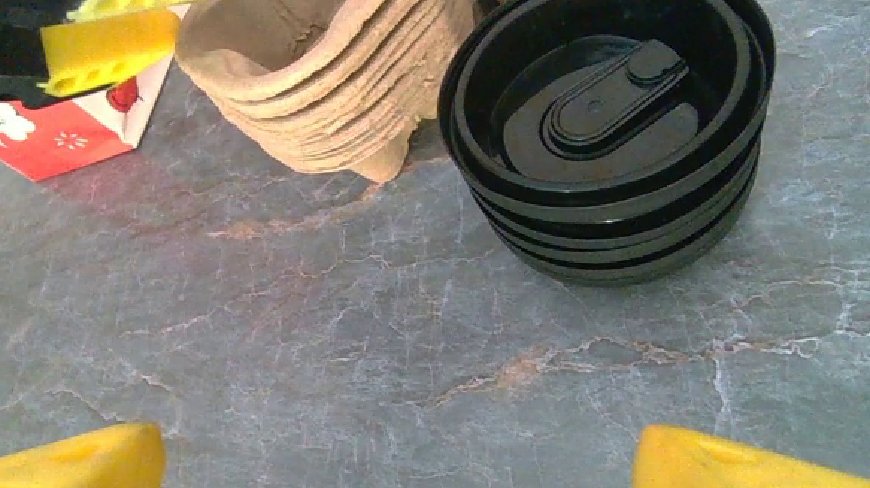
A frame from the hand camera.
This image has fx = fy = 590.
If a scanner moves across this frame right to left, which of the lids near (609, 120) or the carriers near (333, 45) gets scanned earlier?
the lids
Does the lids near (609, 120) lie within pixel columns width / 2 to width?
yes
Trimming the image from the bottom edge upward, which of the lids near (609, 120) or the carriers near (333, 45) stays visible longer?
the carriers
